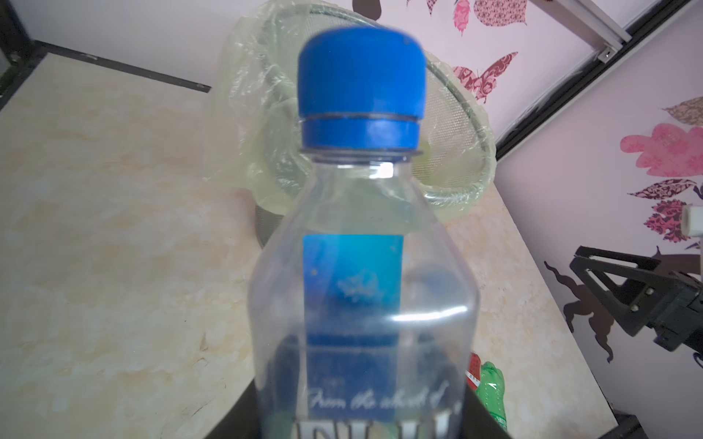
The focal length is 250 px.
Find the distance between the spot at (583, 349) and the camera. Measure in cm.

It's 65.2 centimetres away.

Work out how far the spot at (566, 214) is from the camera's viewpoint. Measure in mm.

Estimated at 710 millimetres.

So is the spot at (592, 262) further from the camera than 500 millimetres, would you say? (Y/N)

N

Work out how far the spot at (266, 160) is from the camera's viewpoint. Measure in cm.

The spot at (266, 160) sits about 17.0 centimetres away.

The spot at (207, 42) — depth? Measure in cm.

I'd say 47.7 centimetres.

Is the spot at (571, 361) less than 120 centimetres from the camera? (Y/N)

Y

